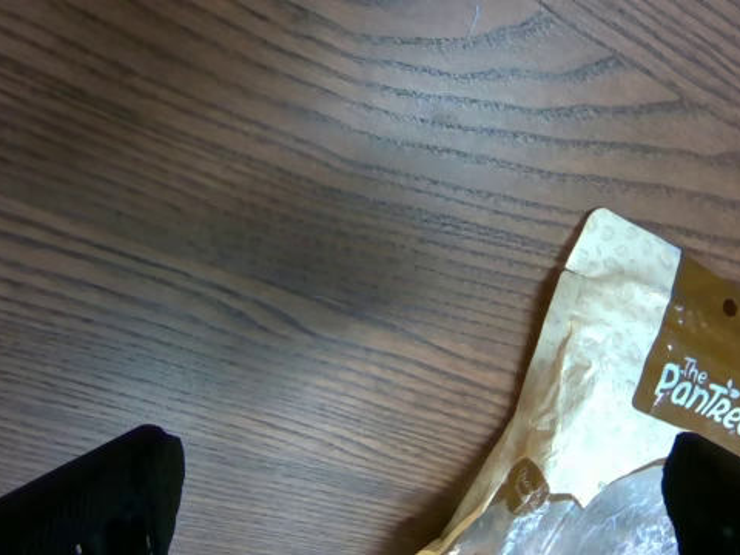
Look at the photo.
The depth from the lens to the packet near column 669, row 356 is 7.7 inches.
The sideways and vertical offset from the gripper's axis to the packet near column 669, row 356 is 3.9 inches right and 1.6 inches down.
